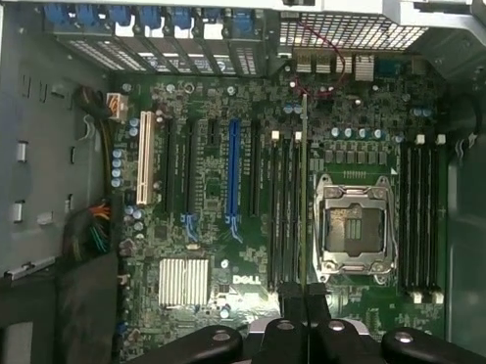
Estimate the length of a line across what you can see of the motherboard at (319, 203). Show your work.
Physical size ≈ 30.3 cm
Edge pixels: (124, 217), (444, 195)
Apparent size = √((444 − 124)² + (217 − 195)²) = 321 px
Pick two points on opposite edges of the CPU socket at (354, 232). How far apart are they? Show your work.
Physical size ≈ 8.3 cm
Edge pixels: (354, 185), (354, 273)
Apparent size = 273 − 185 = 88 px
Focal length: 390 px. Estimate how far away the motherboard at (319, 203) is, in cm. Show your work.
Depth = focal length × physical size / apparent size = 390 × 30.3 / 321 = 36.8 cm
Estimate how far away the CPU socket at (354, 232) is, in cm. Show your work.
Depth = focal length × physical size / apparent size = 390 × 8.3 / 88 = 36.8 cm
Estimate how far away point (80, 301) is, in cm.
27.3
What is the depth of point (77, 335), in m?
0.270
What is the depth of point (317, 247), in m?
0.362
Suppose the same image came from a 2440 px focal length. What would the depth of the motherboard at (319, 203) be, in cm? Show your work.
Depth = focal length × physical size / apparent size = 2440 × 30.3 / 321 = 230.3 cm
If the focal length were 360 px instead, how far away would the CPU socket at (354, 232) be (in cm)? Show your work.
Depth = focal length × physical size / apparent size = 360 × 8.3 / 88 = 34.0 cm
